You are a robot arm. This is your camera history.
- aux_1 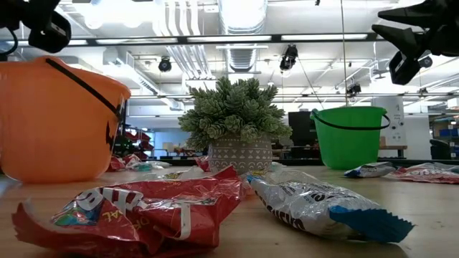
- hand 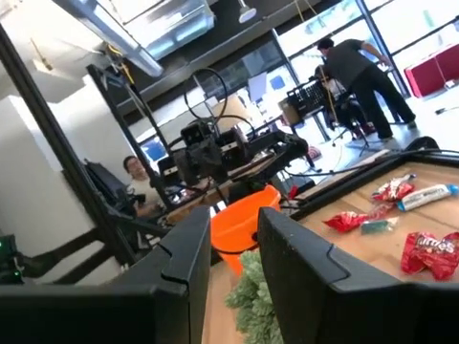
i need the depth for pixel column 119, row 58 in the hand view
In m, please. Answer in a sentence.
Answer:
It's about 4.53 metres away.
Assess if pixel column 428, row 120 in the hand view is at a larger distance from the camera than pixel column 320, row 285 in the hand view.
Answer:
yep
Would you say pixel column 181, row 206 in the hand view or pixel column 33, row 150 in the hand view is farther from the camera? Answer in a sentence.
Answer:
Pixel column 33, row 150 in the hand view is deeper.
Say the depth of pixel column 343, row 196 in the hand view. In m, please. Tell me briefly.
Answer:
Roughly 0.77 metres.
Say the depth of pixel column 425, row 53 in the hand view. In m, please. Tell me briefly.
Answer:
Around 4.52 metres.
